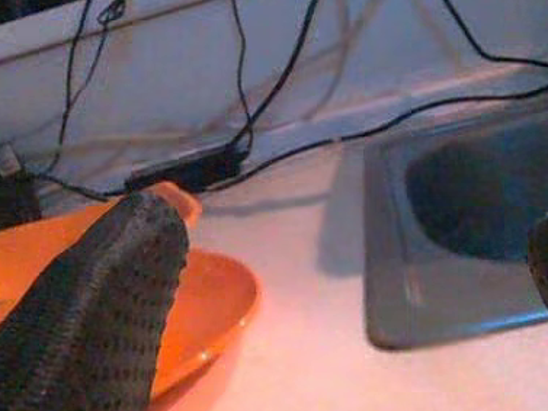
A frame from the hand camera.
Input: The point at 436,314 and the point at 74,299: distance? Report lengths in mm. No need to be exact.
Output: around 215 millimetres
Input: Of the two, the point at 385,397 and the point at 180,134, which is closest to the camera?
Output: the point at 385,397
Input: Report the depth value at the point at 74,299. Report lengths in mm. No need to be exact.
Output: around 71 millimetres
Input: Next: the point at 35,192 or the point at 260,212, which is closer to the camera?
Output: the point at 260,212
